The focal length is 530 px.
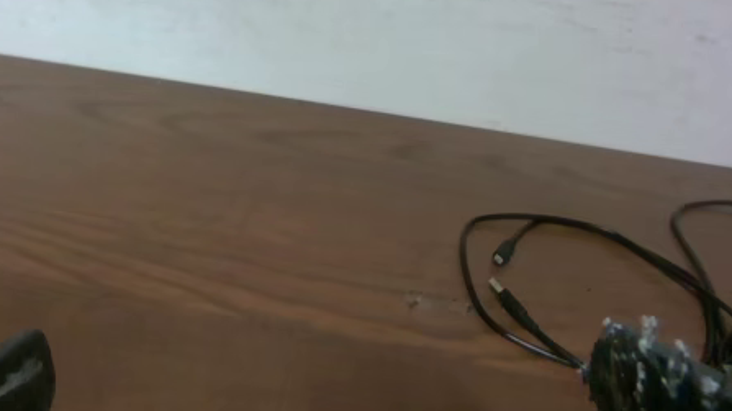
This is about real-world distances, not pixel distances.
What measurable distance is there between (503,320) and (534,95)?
0.311 m

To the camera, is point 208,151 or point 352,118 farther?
point 352,118

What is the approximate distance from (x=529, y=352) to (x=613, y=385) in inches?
10.33

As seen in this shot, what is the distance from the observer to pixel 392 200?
1.501 ft

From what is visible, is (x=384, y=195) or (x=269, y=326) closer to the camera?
(x=269, y=326)

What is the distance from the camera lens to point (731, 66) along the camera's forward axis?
1.818 feet

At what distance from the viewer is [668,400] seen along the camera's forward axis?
0.255 ft

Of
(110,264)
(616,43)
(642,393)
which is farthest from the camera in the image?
(616,43)

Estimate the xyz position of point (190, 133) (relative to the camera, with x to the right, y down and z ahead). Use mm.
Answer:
(-172, -70, 503)

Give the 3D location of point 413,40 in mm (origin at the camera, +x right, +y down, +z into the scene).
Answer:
(49, -175, 564)

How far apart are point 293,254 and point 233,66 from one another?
1.005 feet

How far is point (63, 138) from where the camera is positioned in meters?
0.460

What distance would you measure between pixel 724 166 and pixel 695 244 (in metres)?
0.196

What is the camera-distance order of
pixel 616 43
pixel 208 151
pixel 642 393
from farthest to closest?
pixel 616 43 → pixel 208 151 → pixel 642 393

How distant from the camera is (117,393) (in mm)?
264

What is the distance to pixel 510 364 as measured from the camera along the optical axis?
1.073 feet

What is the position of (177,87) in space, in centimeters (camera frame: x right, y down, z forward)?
(-21.7, -13.5, 58.8)

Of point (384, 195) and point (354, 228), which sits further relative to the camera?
point (384, 195)

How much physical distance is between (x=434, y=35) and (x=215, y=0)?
23.8 cm

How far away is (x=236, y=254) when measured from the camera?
1.207 feet

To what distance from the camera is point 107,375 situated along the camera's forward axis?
27.2 cm

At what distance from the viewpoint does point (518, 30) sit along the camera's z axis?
1.808 ft

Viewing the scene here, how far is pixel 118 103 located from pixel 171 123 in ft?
0.244
